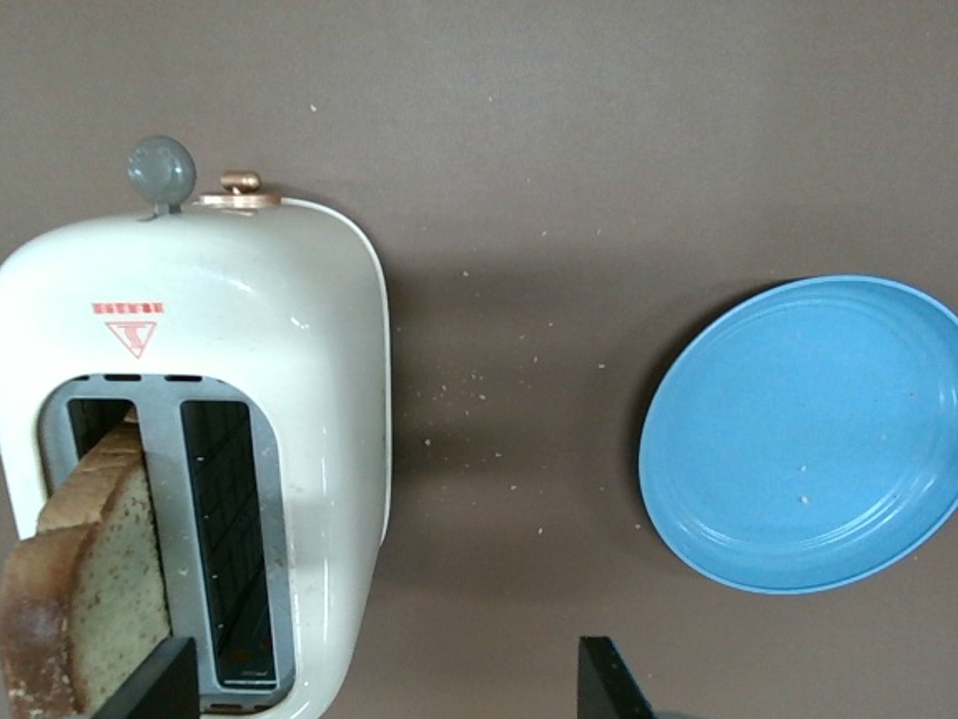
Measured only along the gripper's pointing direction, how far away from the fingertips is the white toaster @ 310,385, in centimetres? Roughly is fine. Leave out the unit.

7

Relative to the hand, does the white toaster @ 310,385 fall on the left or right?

left

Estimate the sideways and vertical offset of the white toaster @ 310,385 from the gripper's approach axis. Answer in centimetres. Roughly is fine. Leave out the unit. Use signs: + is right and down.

-3, -6

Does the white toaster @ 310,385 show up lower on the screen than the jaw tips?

no

